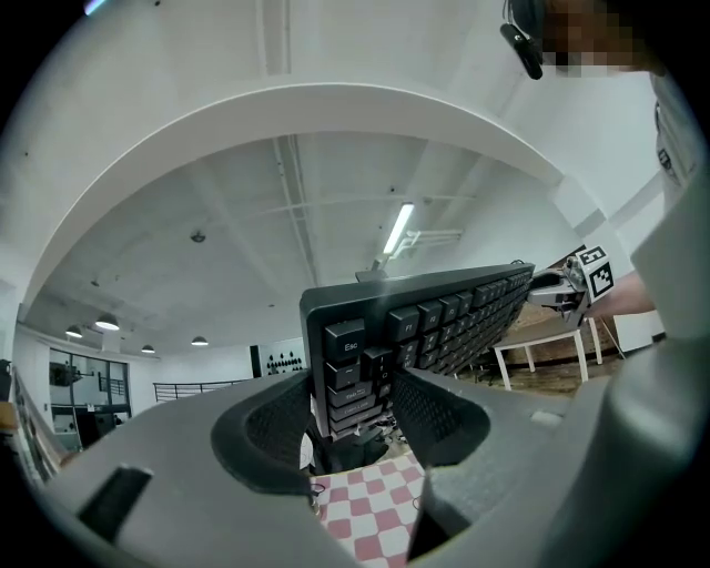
depth of the surface at (x=416, y=240)
Answer in m. Roughly is fine. Digits only.
=> 3.0
Check which of the surface at (x=448, y=246) and the surface at (x=401, y=185) is farther from the camera.
=> surface at (x=448, y=246)
Who's farther from the camera here, the surface at (x=305, y=168) or the surface at (x=421, y=173)?
=> surface at (x=421, y=173)
The surface at (x=219, y=283) is how far from the camera? Answer in m. Roughly is fine. Digits only.
=> 3.5
Estimate the distance that separates the surface at (x=219, y=283) and the surface at (x=271, y=212). Answer in m. Roughly is fine. Digits only.
=> 2.6
What's the distance from my viewpoint to the surface at (x=271, y=212)? Answer in m. Roughly is fine. Digits only.
=> 2.4
